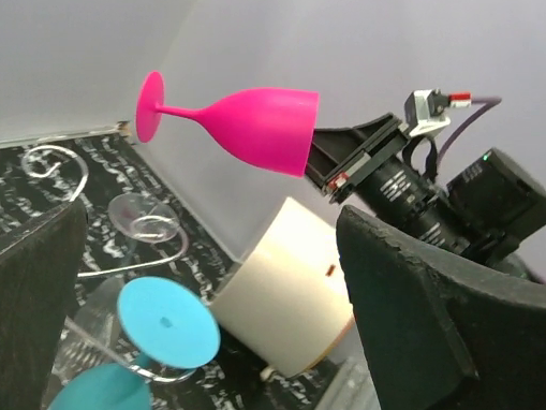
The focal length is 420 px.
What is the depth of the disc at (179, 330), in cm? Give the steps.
Actual size ~ 7.3 cm
Endpoints: (123, 290), (213, 355)
Size in the image = sqrt((213 - 123)**2 + (355 - 290)**2) = 111 px
Distance = focal length * actual size / size in the image = 420 * 7.3 / 111 = 27.6 cm
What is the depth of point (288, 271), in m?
0.60
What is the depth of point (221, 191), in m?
0.95
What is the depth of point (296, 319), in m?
0.59
